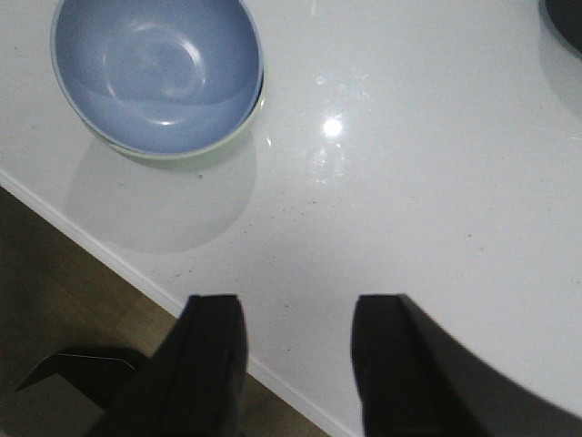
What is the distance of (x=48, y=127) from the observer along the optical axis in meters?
0.361

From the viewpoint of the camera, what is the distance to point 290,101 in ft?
1.241

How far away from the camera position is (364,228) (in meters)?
0.338

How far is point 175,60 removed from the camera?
1.164ft

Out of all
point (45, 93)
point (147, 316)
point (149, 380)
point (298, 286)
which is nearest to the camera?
point (149, 380)

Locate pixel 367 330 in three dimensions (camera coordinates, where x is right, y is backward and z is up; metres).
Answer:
(0.017, -0.098, -0.027)

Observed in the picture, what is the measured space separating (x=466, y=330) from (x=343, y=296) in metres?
0.087

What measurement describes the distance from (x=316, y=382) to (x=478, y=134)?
0.236 m

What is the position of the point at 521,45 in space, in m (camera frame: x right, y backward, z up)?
(0.211, -0.408, 0.146)

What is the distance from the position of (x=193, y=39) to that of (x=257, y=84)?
7.7 cm

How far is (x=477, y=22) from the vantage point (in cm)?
41.6

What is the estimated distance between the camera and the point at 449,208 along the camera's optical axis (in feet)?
1.135

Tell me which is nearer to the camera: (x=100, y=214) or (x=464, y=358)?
(x=464, y=358)

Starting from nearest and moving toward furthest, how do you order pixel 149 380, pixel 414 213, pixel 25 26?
pixel 149 380 → pixel 414 213 → pixel 25 26

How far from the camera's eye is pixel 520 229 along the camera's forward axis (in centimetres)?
34.1

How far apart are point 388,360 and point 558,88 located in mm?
393

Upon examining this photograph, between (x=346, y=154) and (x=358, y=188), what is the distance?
0.103ft

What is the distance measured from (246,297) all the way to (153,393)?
24.0cm

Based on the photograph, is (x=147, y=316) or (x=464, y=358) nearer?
(x=464, y=358)

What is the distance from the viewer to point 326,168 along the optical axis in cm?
35.5

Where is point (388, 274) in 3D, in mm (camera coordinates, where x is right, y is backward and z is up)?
(73, -325, -48)

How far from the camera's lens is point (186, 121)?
35.2 centimetres

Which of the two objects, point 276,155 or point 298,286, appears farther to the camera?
point 276,155
